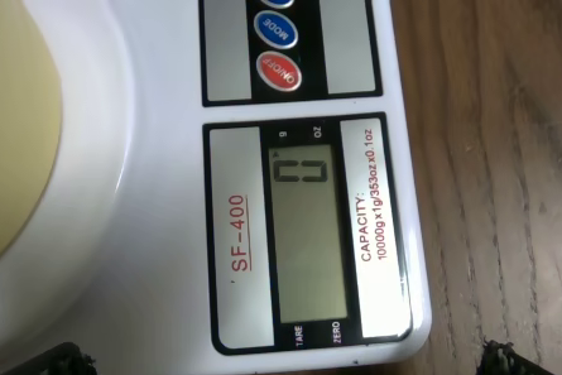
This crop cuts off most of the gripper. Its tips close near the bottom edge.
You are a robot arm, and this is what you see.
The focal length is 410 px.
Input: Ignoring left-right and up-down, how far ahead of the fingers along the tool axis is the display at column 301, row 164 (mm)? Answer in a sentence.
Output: For the fingertips to be even with the display at column 301, row 164, the arm must advance 50 mm.
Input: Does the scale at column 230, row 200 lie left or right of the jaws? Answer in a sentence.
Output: To line up with the scale at column 230, row 200, the gripper must shift left.
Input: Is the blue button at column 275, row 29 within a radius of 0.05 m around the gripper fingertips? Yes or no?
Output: No.
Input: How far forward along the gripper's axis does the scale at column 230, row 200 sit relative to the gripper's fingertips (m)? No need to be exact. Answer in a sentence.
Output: For the fingertips to be even with the scale at column 230, row 200, the arm must advance 0.04 m.
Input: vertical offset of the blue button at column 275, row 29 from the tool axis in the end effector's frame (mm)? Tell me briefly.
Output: Shift 72 mm up.
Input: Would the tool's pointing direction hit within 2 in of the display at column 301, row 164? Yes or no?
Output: Yes.
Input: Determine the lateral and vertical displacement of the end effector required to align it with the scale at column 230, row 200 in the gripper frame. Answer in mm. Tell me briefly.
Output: Move 16 mm left and 26 mm up.
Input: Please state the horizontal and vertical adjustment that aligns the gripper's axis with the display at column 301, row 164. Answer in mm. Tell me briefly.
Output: Shift 5 mm right and 34 mm up.
